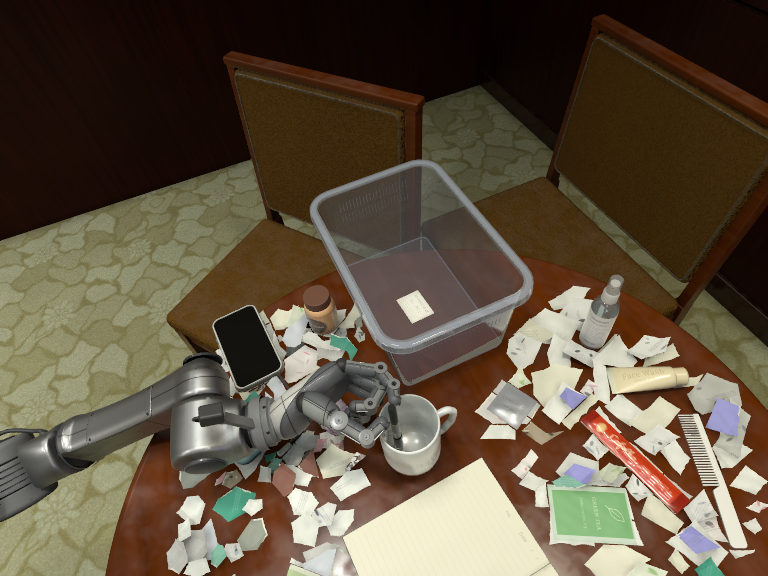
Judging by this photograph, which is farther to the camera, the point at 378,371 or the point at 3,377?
the point at 3,377

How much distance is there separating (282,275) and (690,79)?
0.990m

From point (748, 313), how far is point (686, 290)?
0.651m

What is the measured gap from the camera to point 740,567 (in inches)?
22.25

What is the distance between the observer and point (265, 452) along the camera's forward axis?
70.3cm

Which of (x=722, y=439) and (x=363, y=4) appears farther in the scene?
(x=363, y=4)

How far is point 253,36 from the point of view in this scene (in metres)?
2.021

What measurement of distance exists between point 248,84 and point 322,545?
963 mm

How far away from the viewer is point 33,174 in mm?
2070

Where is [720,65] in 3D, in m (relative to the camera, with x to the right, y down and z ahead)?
(0.928, -0.613, 1.369)

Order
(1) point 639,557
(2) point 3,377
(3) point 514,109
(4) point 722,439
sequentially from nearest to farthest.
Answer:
(1) point 639,557 < (4) point 722,439 < (2) point 3,377 < (3) point 514,109

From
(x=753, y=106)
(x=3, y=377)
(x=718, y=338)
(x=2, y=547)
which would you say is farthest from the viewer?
(x=3, y=377)

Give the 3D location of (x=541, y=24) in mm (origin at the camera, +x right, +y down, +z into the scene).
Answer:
(636, -1063, 2004)

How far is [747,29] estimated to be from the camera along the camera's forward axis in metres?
1.268

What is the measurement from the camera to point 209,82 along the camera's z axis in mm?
2082

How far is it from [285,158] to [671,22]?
3.955ft

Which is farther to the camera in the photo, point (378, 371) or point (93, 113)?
point (93, 113)

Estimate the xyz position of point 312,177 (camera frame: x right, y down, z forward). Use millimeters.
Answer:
(-175, -271, 1218)

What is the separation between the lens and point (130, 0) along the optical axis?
177.6 cm

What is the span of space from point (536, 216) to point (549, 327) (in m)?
0.624

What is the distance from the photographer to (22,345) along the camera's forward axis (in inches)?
72.28

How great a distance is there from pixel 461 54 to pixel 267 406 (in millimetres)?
2323

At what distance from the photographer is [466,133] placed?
2375 millimetres
